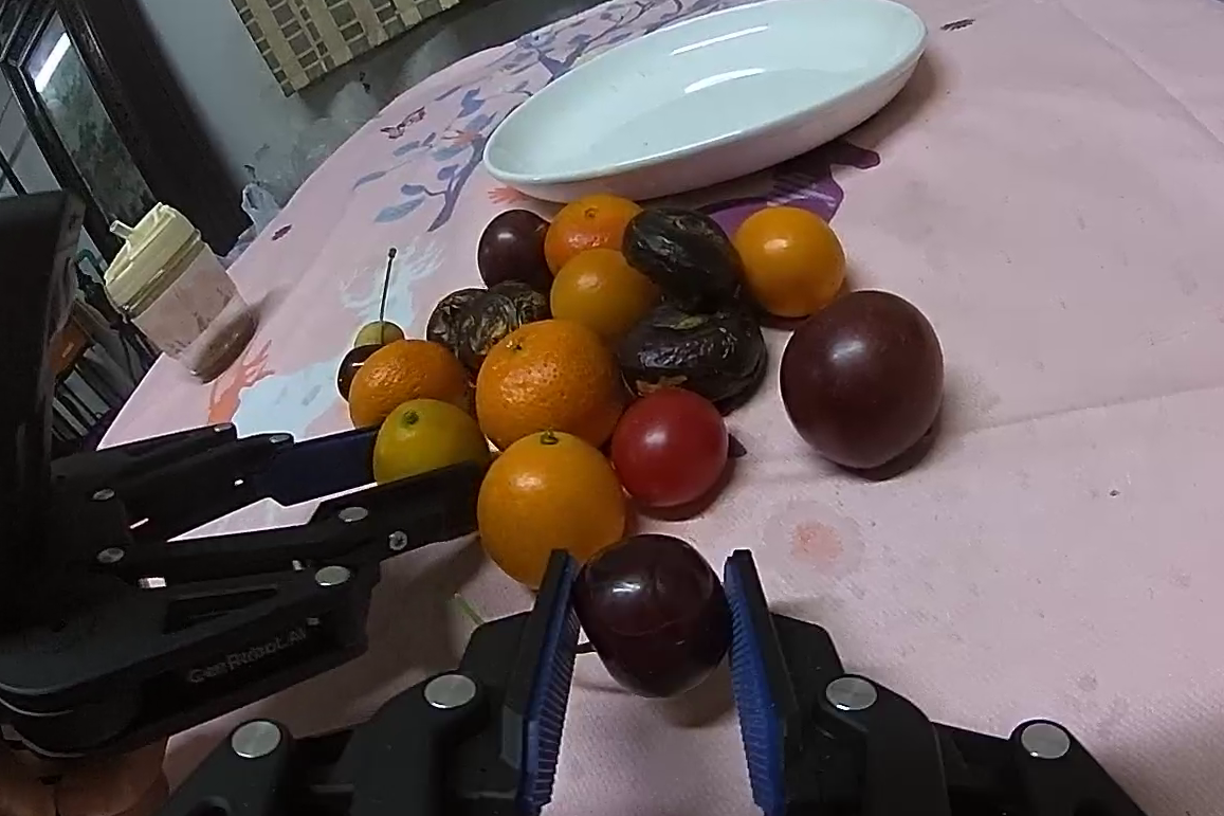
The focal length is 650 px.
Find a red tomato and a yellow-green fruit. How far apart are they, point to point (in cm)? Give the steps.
Red tomato: pixel (669, 436), depth ≈ 15.8 cm
Yellow-green fruit: pixel (422, 436), depth ≈ 17.7 cm
Offset across the image ≈ 6.9 cm
Depth offset = 17.7 − 15.8 = 1.9 cm
Total distance = √(offset across the image² + depth offset²) = √(6.9² + 1.9²) = 7.2 cm
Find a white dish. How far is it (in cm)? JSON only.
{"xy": [715, 97], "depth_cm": 36.0}
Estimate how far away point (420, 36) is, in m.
1.160
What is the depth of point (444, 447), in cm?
17.9
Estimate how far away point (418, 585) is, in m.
0.183
